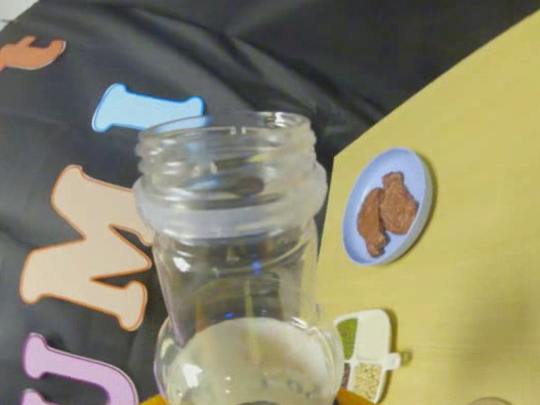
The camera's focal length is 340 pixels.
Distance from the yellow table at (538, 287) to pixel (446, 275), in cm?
12.7 cm
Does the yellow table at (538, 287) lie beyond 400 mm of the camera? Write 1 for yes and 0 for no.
0
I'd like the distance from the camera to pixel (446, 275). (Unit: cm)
33.8 cm
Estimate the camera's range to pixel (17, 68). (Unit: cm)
79.8 cm
